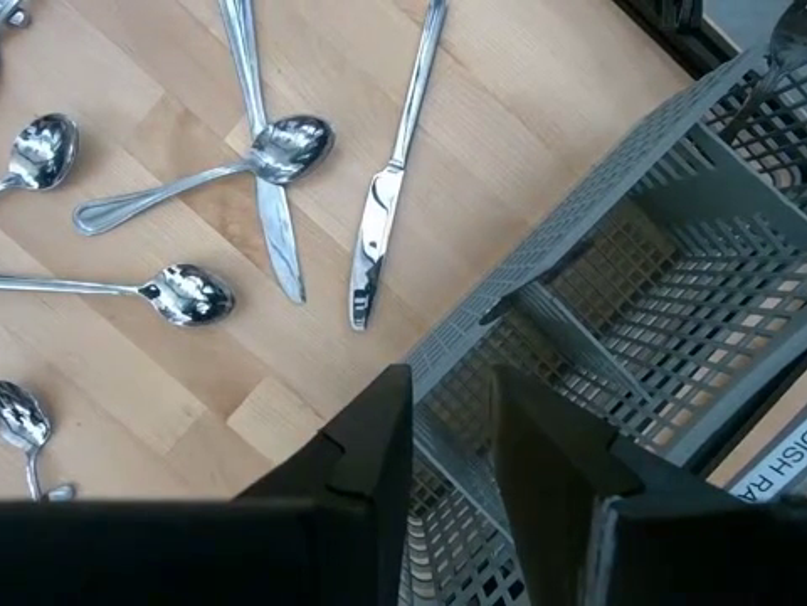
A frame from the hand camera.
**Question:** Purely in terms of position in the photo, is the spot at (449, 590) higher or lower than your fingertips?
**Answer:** Lower

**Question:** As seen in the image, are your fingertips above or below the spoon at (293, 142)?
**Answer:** Below

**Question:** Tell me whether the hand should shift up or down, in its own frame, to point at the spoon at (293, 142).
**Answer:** Up

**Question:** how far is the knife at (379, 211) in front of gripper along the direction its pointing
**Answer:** 26.4 centimeters

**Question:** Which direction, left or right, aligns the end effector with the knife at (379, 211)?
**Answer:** Left

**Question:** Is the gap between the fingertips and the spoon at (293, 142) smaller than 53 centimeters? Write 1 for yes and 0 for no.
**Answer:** 1

